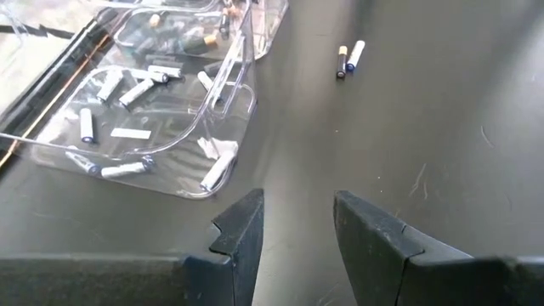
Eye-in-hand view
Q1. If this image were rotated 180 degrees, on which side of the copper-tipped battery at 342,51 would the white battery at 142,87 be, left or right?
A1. right

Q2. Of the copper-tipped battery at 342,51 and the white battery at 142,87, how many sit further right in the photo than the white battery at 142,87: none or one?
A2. one

